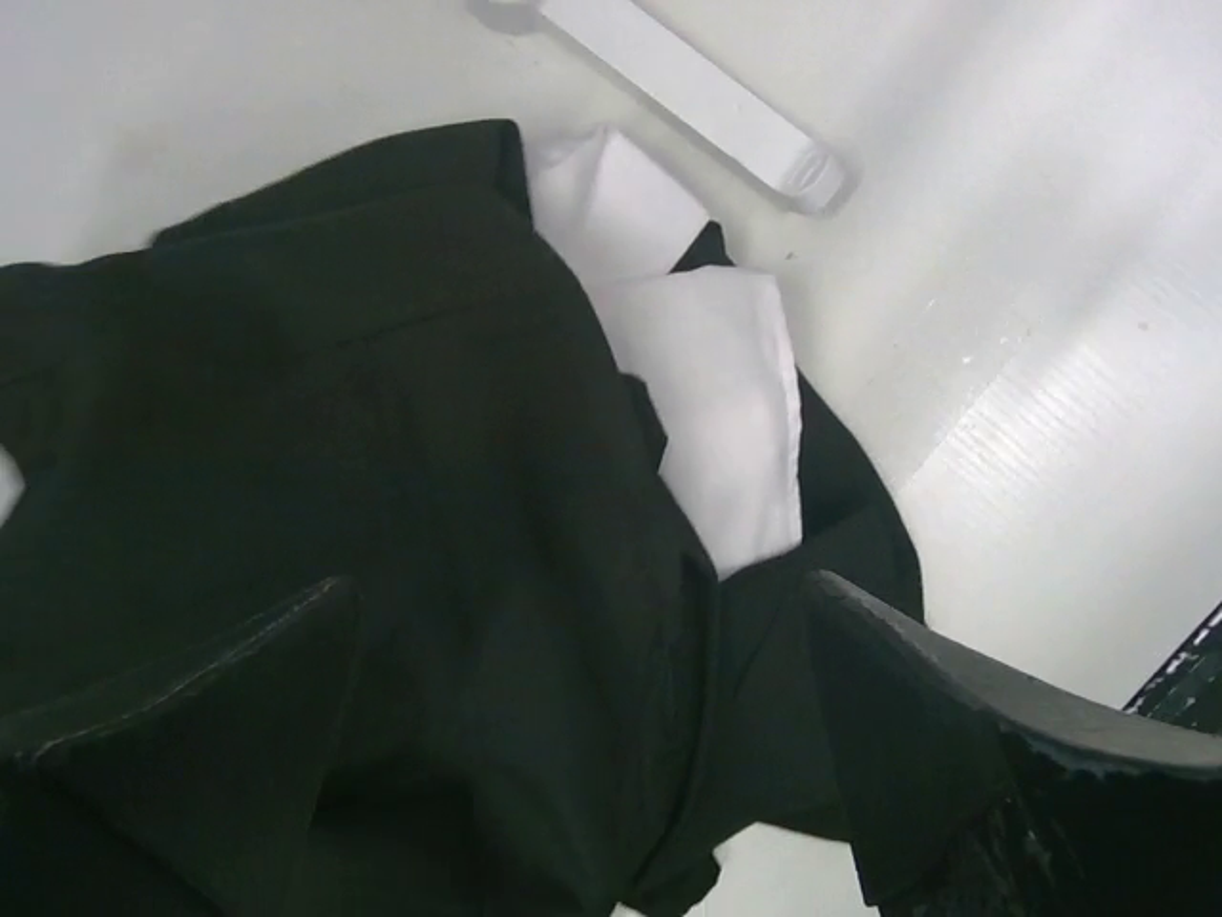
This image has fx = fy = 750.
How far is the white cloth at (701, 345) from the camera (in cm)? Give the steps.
Real span: about 20.2 cm
Opposite edges: (595, 134), (799, 539)
Apparent span = sqrt((799 - 595)^2 + (539 - 134)^2) = 453 px
Depth = focal length * real span / apparent span = 750 * 20.2 / 453 = 33.4 cm
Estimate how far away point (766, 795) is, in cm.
36.2
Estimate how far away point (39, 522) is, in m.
0.211
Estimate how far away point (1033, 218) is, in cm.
36.3
